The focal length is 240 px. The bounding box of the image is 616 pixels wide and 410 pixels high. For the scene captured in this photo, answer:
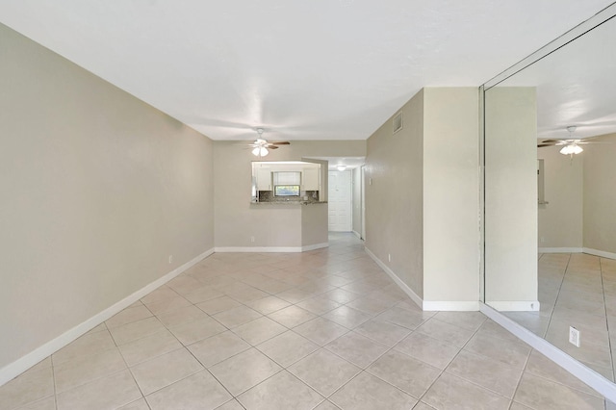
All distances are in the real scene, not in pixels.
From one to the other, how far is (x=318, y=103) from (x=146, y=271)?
10.8 feet

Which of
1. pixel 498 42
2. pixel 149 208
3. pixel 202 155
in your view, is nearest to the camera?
pixel 498 42

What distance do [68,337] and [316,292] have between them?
102 inches

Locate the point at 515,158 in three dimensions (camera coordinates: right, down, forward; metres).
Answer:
(2.29, -0.52, 2.65)

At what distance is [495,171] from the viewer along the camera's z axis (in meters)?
2.72

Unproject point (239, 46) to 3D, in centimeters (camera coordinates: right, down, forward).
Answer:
(-57, -131, 199)

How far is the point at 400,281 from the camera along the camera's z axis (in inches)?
136

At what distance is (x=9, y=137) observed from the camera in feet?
5.78

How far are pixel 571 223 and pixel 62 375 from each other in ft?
15.7

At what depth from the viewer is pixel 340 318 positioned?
2645mm

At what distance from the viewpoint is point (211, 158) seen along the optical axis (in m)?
5.41

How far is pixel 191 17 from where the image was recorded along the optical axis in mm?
1655

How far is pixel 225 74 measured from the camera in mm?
2441

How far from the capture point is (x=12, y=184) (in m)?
1.79

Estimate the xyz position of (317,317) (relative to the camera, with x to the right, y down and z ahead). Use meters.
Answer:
(0.10, 1.25, 2.66)

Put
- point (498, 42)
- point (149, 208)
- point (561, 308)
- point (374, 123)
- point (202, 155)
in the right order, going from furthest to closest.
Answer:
1. point (202, 155)
2. point (374, 123)
3. point (149, 208)
4. point (561, 308)
5. point (498, 42)

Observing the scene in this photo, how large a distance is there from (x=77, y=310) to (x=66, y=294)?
210mm

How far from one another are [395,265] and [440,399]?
2.24 m

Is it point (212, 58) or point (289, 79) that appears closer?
point (212, 58)

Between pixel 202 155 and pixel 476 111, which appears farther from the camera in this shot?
pixel 202 155

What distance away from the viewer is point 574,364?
70.2 inches

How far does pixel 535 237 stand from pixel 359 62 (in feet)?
8.44

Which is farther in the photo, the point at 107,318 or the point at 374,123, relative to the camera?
the point at 374,123
